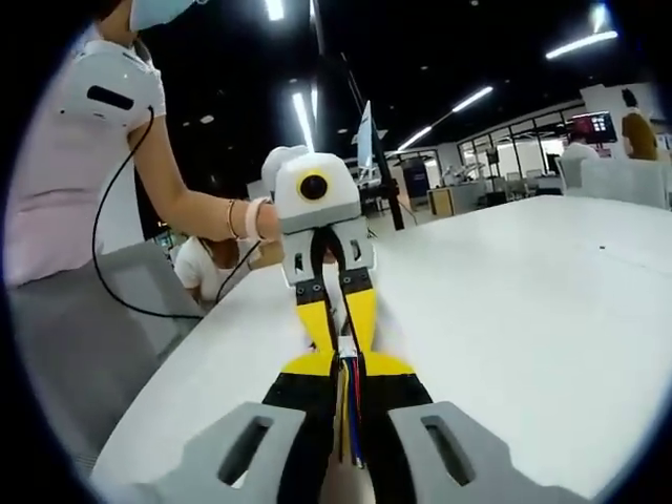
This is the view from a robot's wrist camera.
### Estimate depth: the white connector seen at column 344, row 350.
0.129m

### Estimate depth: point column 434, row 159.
4.991m

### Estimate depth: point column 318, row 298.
0.151m

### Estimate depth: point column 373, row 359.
0.099m

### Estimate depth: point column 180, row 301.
0.290m

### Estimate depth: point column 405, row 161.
4.830m

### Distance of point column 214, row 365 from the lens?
0.173m

